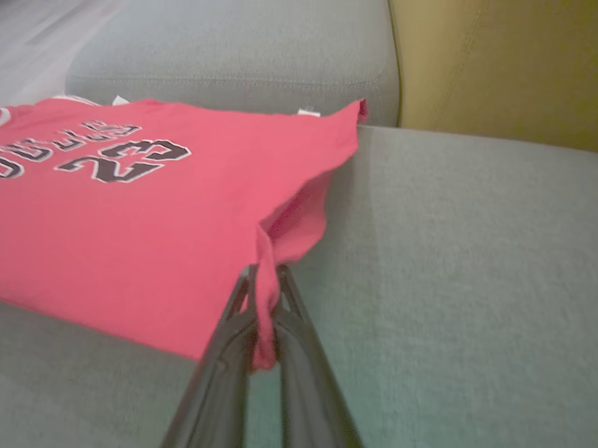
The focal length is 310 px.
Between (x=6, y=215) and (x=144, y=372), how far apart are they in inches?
5.66

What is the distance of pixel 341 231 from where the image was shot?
0.223 meters

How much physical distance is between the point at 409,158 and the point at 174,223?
210 millimetres

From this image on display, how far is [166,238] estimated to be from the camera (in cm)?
18.4

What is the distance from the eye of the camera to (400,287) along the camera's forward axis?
0.646 ft

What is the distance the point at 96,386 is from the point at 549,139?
0.519 m

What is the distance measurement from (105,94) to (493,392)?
59.2 cm

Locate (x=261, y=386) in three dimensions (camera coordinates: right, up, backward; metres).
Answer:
(-0.019, -0.085, -0.154)

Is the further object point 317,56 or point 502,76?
point 317,56

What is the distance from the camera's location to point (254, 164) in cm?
24.6

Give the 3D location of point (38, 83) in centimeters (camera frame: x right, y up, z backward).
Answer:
(-103.0, 56.4, -112.0)

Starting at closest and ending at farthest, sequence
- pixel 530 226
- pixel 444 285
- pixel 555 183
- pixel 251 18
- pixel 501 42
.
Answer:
pixel 444 285 < pixel 530 226 < pixel 555 183 < pixel 501 42 < pixel 251 18

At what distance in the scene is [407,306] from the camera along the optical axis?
0.190 metres

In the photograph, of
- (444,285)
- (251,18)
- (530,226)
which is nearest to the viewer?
(444,285)

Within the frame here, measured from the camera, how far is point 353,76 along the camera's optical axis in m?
0.459

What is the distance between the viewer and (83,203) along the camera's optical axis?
19.8cm

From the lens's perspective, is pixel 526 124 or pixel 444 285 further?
pixel 526 124

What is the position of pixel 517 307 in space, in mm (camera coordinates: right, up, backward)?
(131, -51, -195)

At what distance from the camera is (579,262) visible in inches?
8.76

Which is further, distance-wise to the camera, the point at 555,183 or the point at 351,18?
the point at 351,18

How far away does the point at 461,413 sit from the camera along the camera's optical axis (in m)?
0.155

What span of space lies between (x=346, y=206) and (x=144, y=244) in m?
0.145

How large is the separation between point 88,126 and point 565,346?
0.414m
